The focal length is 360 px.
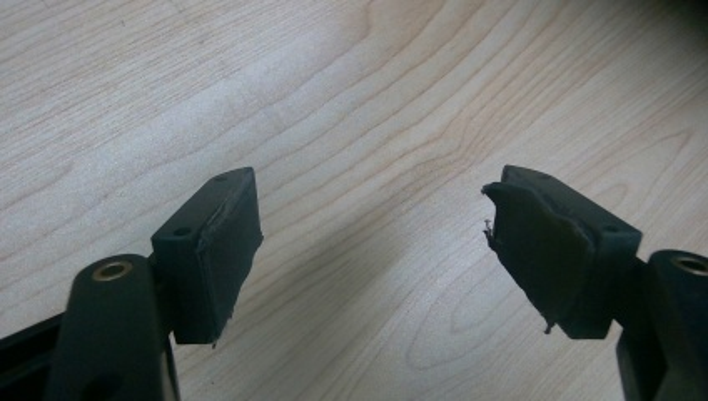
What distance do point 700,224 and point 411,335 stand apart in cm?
14.5

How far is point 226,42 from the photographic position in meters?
0.145

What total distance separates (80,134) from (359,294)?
11.7 centimetres

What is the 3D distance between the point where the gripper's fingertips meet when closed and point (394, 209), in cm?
3.8

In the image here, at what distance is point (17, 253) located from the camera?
12.0 centimetres

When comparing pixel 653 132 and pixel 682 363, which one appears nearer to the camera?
pixel 682 363

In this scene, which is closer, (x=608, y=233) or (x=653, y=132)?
(x=608, y=233)

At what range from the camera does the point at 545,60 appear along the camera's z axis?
0.168 meters

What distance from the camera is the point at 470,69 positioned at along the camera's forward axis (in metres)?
0.160

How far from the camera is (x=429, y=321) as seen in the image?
0.451 feet

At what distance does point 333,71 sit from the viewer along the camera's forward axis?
150 mm

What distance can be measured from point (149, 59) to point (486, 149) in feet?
0.460

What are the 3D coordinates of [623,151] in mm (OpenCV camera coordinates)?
(124, -23, 165)

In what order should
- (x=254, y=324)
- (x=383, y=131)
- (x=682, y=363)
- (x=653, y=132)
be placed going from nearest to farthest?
(x=682, y=363), (x=254, y=324), (x=383, y=131), (x=653, y=132)

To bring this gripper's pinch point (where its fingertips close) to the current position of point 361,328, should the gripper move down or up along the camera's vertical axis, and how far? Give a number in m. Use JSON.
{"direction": "down", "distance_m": 0.051}

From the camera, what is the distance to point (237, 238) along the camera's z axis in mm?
88

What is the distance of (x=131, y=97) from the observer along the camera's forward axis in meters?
0.135

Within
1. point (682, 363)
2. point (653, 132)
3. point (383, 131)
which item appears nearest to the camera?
point (682, 363)

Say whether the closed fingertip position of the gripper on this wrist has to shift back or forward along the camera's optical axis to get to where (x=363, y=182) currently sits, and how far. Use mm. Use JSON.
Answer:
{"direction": "forward", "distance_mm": 36}

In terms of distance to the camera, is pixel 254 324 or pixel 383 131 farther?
pixel 383 131

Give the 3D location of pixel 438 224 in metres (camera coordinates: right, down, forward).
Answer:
(0.034, 0.010, 0.145)

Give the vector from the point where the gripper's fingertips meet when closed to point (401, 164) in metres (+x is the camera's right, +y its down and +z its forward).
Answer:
(0.014, -0.010, 0.040)

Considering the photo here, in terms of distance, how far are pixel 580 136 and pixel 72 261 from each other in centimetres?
20.9

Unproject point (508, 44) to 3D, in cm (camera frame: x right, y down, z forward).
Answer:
(7.1, -7.2, 16.6)

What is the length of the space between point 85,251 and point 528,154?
17.5 cm

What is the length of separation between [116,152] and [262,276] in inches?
2.75

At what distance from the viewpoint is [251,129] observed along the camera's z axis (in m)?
0.140
